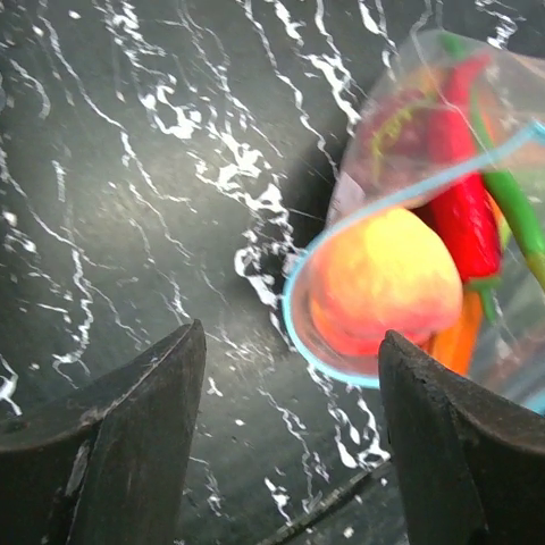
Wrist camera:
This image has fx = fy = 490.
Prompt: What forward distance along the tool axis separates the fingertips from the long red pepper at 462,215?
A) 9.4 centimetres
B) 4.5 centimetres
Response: A

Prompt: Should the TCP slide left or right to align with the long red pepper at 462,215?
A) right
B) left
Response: A

